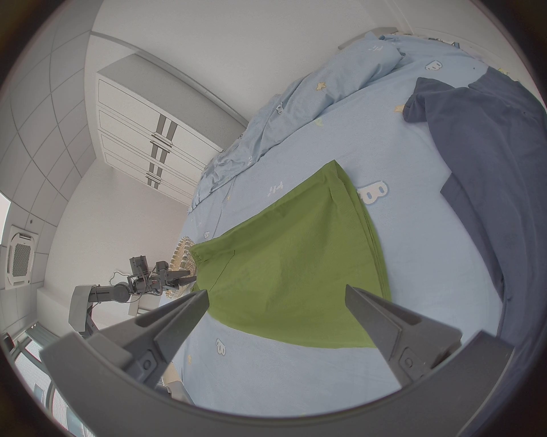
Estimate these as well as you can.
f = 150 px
> Which is at a greater distance from the camera, the surface at [367, 111] or the surface at [297, 320]? Format: JSON
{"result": "surface at [367, 111]"}
> dist the surface at [252, 112] to the surface at [351, 162]? (Unit: centimetres) Format: JSON
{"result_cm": 153.2}
> What's the range from the camera to the surface at [359, 241]? (Unit: centimetres) Format: JSON
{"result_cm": 17.1}
> Tell me the distance from the viewpoint to the surface at [246, 339]. (Unit: centimetres) Format: JSON
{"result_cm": 23.0}
